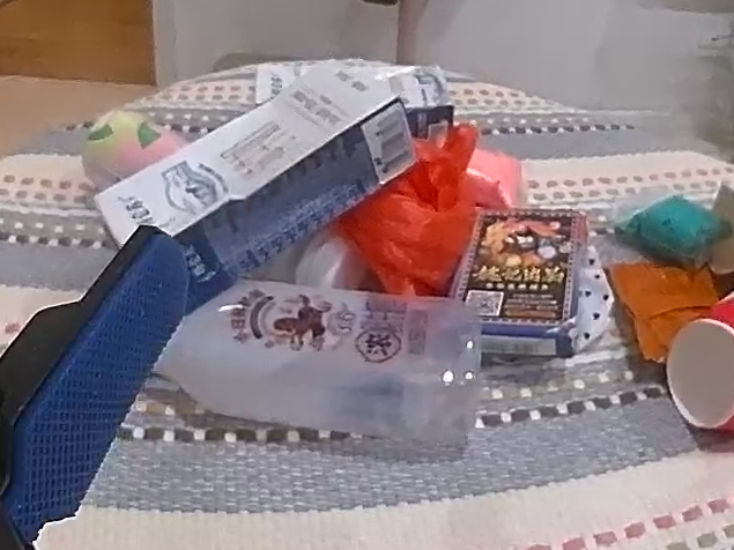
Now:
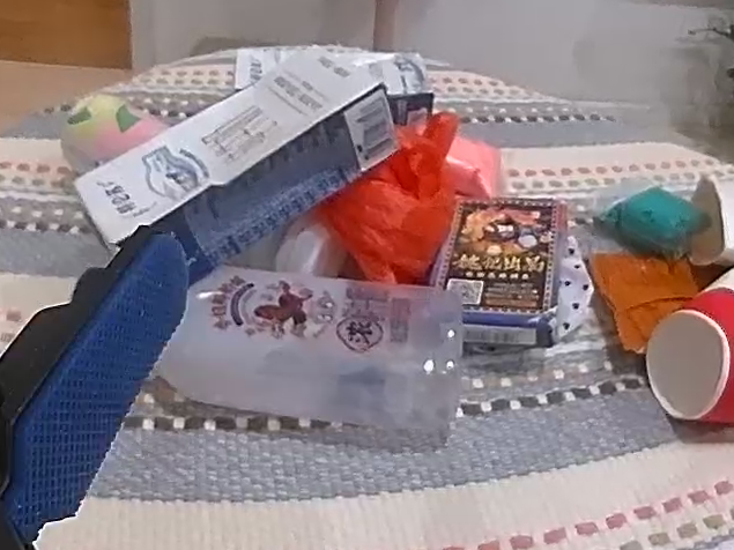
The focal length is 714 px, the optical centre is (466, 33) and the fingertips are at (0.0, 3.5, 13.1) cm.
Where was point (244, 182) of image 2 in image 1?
[262, 196]
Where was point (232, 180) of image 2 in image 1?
[251, 195]
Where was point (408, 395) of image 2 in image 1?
[425, 406]
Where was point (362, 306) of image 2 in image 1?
[380, 318]
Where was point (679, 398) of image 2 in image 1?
[698, 406]
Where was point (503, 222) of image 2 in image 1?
[523, 233]
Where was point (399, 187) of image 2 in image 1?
[418, 200]
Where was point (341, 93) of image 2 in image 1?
[359, 106]
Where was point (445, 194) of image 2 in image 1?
[464, 206]
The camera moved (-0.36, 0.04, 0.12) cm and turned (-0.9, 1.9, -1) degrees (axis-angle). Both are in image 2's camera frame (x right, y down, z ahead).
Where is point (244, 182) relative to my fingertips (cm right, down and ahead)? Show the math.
In image 1: (262, 196)
Lens distortion: too large to triangulate
Depth by eye ≈ 26.2 cm
Right of the camera ≈ -8.6 cm
Down from the camera ≈ 5.7 cm
From the fingertips = (right, down, depth) − fingertips = (-8.6, 5.7, 26.2) − (0.0, 3.5, 13.1) = (-8.6, 2.2, 13.1) cm
Between the fingers? no
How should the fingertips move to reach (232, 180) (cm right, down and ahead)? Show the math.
In image 1: (251, 195)
Lens distortion: too large to triangulate
Depth by eye ≈ 25.8 cm
Right of the camera ≈ -8.9 cm
Down from the camera ≈ 5.6 cm
From the fingertips = (right, down, depth) − fingertips = (-8.9, 5.6, 25.8) − (0.0, 3.5, 13.1) = (-8.9, 2.1, 12.7) cm
Between the fingers? no
